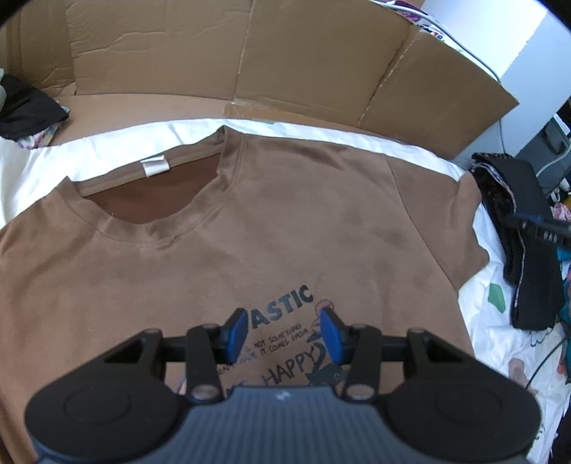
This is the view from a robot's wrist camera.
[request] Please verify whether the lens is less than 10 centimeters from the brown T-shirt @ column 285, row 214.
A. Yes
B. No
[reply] B. No
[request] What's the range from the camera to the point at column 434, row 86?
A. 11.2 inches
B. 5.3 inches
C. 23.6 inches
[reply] A. 11.2 inches
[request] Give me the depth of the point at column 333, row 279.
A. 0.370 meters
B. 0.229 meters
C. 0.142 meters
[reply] B. 0.229 meters
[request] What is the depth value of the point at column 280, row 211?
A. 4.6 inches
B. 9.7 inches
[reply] B. 9.7 inches
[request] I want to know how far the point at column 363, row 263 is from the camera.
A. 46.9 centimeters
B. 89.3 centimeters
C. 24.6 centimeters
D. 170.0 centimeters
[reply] C. 24.6 centimeters
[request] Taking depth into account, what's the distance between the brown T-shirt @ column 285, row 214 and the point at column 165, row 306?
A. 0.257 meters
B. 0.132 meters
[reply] B. 0.132 meters
